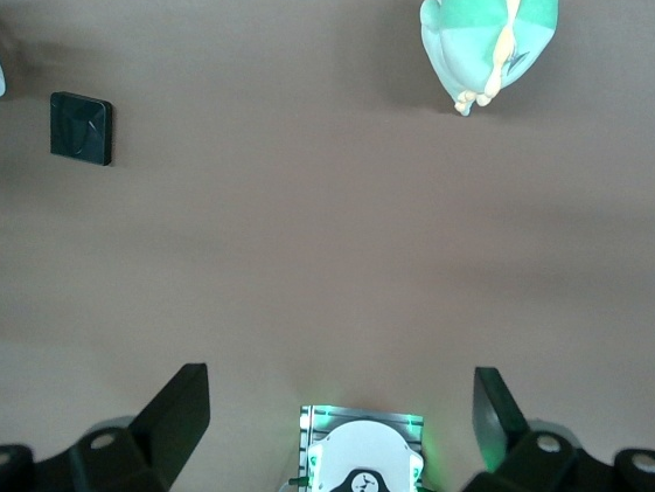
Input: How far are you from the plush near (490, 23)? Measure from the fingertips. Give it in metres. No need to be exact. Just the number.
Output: 0.32
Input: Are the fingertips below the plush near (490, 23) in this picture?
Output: yes
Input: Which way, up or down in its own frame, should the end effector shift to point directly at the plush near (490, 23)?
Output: up
